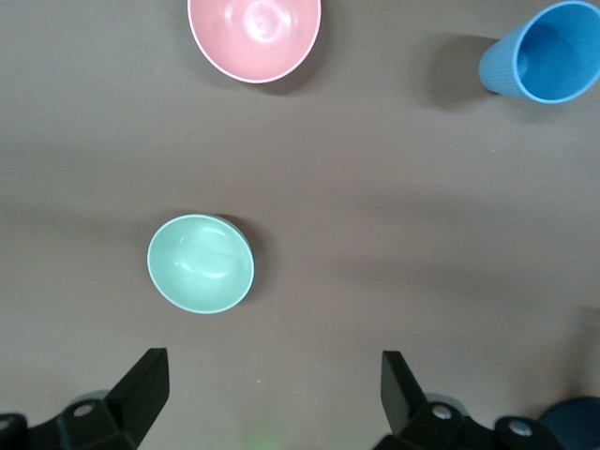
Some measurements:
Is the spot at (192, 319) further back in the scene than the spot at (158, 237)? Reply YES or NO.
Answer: YES
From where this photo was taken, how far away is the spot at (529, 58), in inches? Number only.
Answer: 16.1
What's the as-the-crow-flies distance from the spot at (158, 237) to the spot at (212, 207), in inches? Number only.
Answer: 3.1
